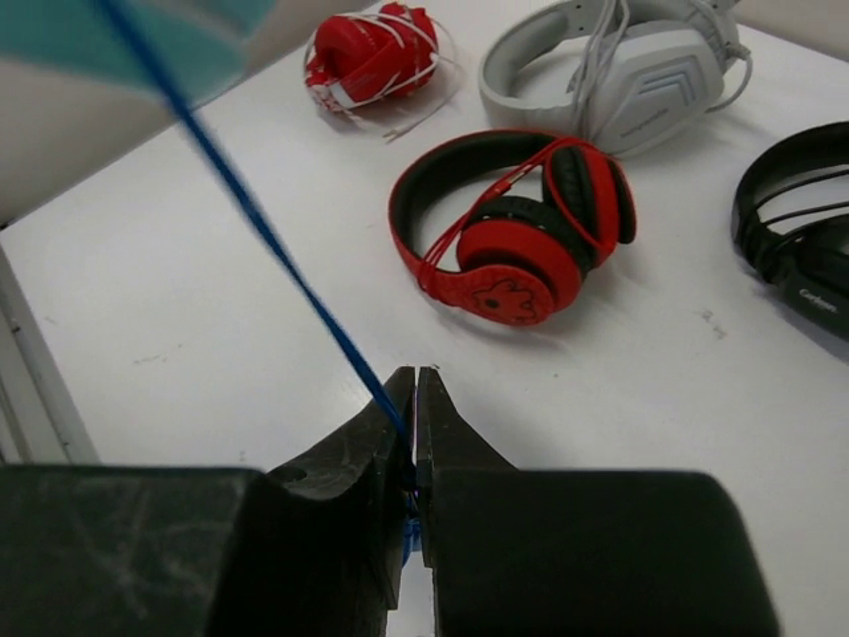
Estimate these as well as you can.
How about the red-and-black headphones at <525, 251>, does it exceed 9.8 inches across? Answer yes or no.
no
Tell me the distance from the viewpoint to the white headphones at <655, 60>.
14.7 inches
Report the depth value at the red-and-black headphones at <525, 251>.
12.4 inches
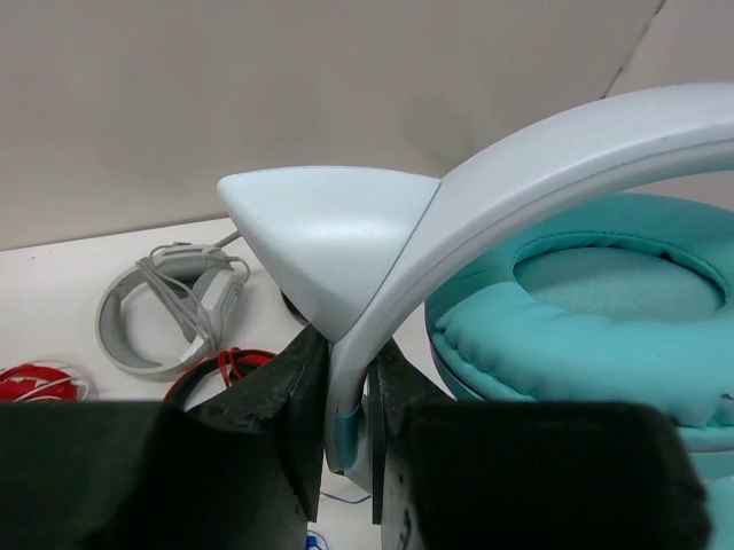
How about the headphones at <192, 277>, does it exceed 10 inches across? Answer yes or no.
no
Tell me the distance from the viewpoint to the white pointed ear at <327, 228>.
4.0 inches
Report the depth value at the headphones at <192, 277>.
24.5 inches
